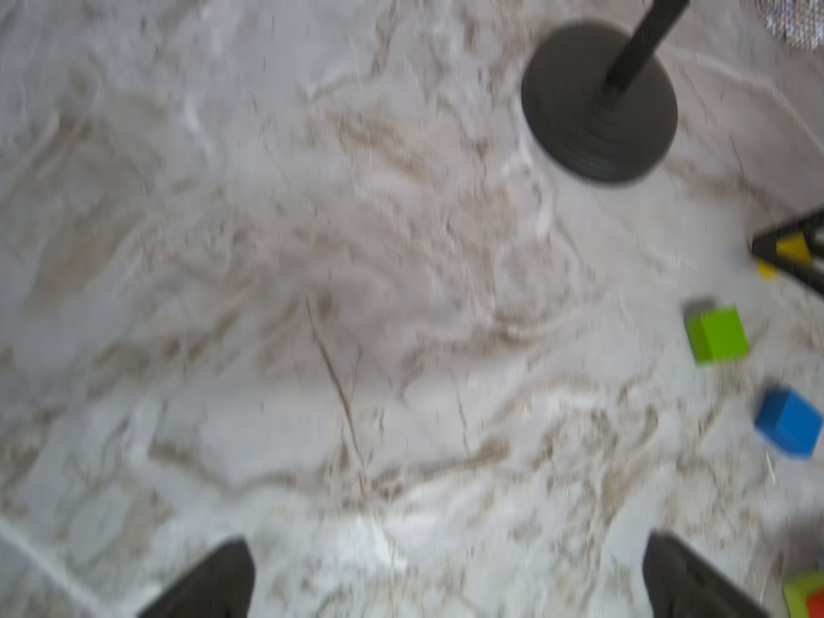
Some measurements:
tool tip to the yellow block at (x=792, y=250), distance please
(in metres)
0.332 meters
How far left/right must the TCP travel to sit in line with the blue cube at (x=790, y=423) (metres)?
right by 0.218 meters
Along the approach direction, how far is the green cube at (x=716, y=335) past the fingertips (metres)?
0.165 meters
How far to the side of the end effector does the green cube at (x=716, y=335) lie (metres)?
right by 0.173 meters
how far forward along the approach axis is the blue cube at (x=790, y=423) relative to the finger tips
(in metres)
0.139 meters
